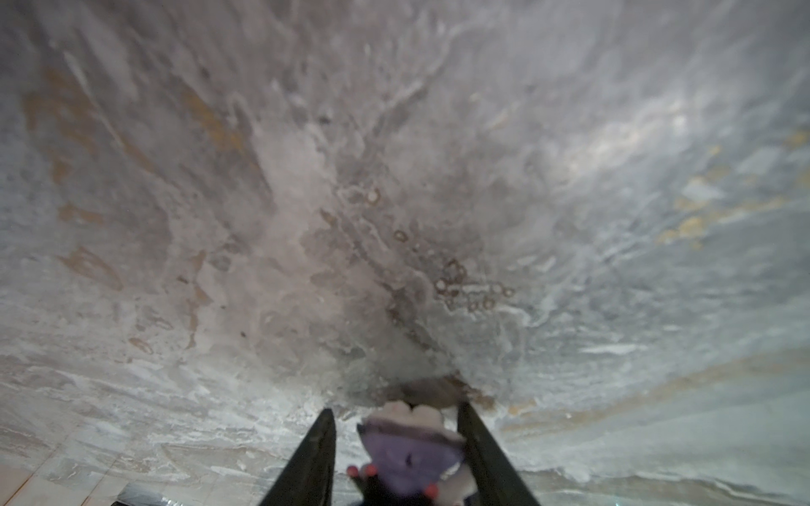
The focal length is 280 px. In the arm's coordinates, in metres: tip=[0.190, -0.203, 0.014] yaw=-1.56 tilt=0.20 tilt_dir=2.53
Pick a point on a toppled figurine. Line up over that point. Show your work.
Toppled figurine: at (414, 450)
Going straight down, the gripper lands at: (398, 419)
Error right in the image ≈ 0.006 m
Error up in the image ≈ 0.005 m (measured in the arm's xy plane; from this camera angle, the point appears below the landing spot)
Image right, in the arm's axes = (cos(yaw), sin(yaw)) = (cos(-1.56), sin(-1.56)) = (0.011, -1.000)
Image up, in the arm's axes = (-sin(yaw), cos(yaw)) = (1.000, 0.011)
Move = error right * image right + error up * image up = 0.006 * (0.011, -1.000) + 0.005 * (1.000, 0.011) = (0.005, -0.006) m
Goal = tip + move = (0.190, -0.203) + (0.005, -0.006) = (0.195, -0.209) m
Length of the move = sqrt(0.005^2 + (-0.006)^2) = 0.008 m
Lined up before moving (within 0.02 m)? 0.008 < 0.02, so yes
